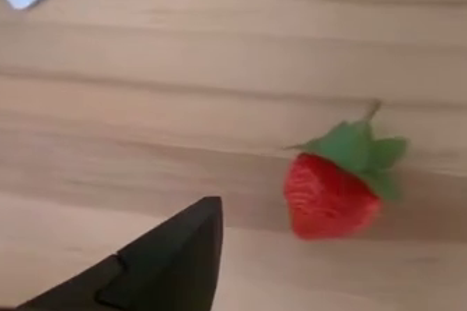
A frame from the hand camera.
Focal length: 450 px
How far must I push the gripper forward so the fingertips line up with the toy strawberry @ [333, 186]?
31 millimetres

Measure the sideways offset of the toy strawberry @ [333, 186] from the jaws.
left by 1 millimetre

